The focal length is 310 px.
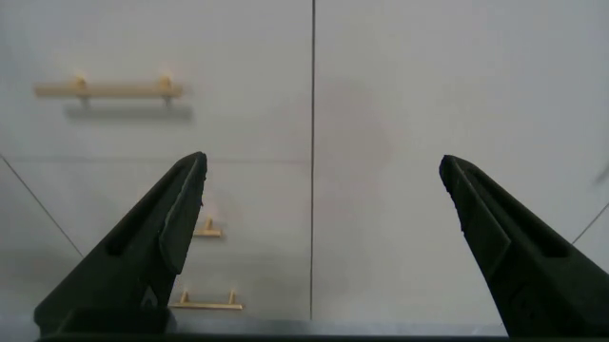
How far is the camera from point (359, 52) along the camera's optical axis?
0.287 meters

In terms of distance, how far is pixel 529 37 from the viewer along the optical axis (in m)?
0.277

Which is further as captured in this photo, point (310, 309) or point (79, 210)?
point (310, 309)

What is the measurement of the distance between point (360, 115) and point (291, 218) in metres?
0.200

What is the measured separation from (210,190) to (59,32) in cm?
23.2

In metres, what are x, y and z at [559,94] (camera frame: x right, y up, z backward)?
(0.270, 0.082, -0.321)

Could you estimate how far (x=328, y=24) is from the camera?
26.9 cm

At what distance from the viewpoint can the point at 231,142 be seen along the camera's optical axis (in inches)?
14.37

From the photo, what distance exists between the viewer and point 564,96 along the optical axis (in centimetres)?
32.3

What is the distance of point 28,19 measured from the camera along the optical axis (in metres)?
0.268

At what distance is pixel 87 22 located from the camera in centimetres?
26.9

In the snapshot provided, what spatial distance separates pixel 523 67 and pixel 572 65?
4.7cm

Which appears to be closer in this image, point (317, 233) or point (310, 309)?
point (317, 233)

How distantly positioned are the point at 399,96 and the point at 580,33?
0.540 ft

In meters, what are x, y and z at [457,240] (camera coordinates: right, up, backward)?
(0.258, -0.115, -0.512)

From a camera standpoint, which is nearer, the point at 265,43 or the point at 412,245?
the point at 265,43

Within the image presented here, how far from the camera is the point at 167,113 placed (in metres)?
0.338
